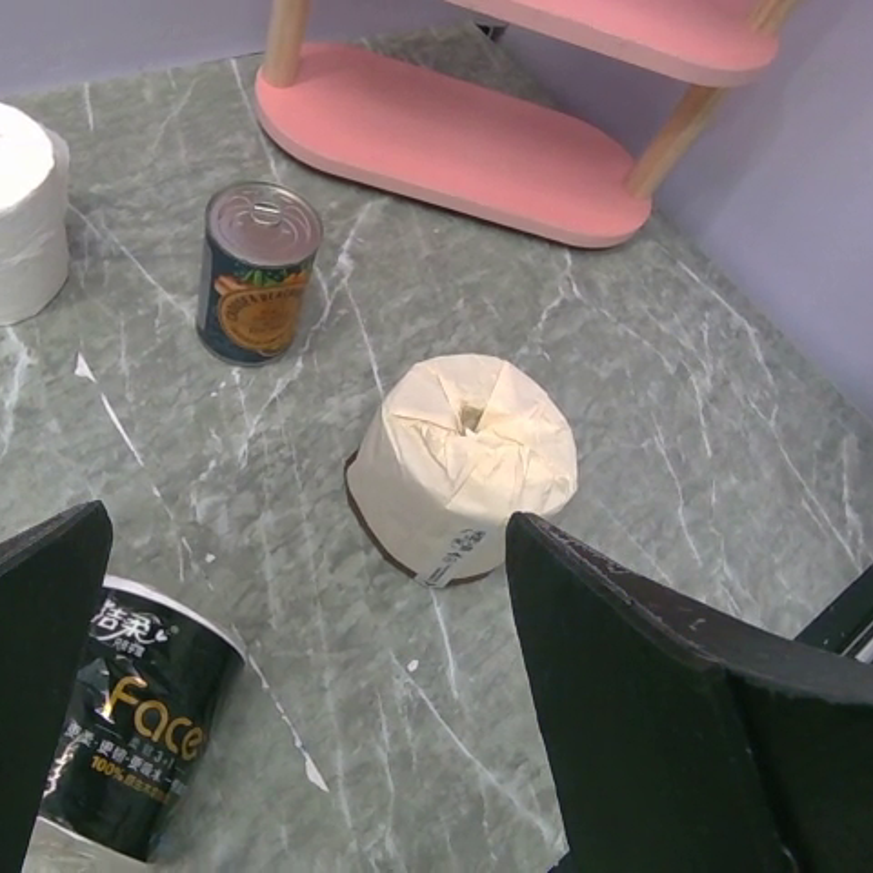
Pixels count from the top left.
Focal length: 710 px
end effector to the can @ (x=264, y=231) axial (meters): 0.30
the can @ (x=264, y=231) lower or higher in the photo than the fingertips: higher
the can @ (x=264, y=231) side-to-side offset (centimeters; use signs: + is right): -4
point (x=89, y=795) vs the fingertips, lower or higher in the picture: lower
